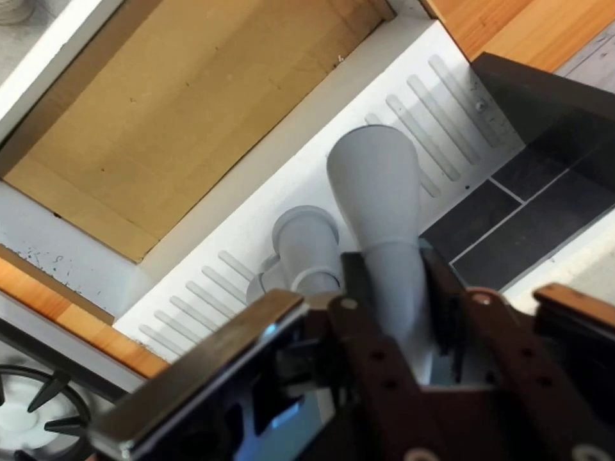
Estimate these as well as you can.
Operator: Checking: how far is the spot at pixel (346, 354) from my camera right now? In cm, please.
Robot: 10.1 cm
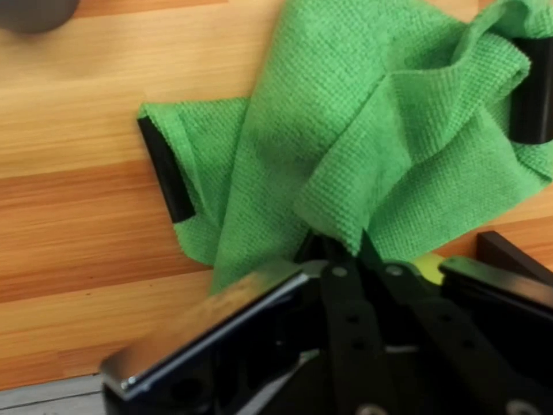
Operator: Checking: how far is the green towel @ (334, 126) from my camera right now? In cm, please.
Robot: 15.7 cm
